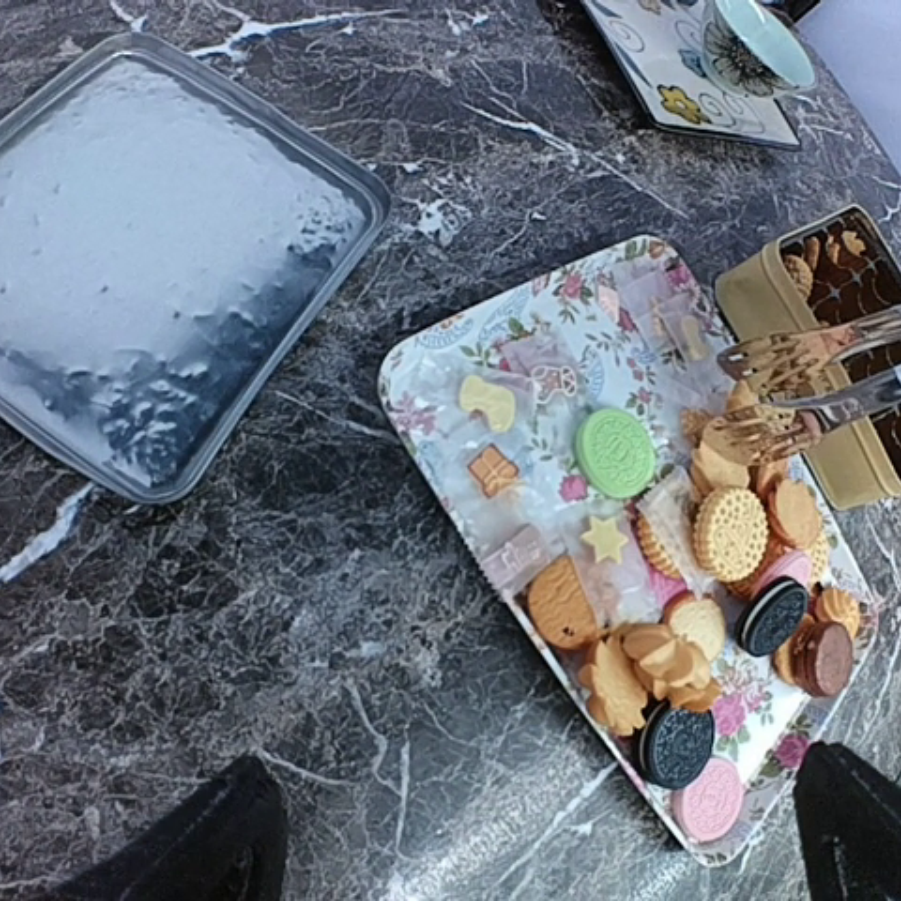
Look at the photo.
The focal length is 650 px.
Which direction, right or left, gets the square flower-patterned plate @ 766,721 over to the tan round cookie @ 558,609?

left

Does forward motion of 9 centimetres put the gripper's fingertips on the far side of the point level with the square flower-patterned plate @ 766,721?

no

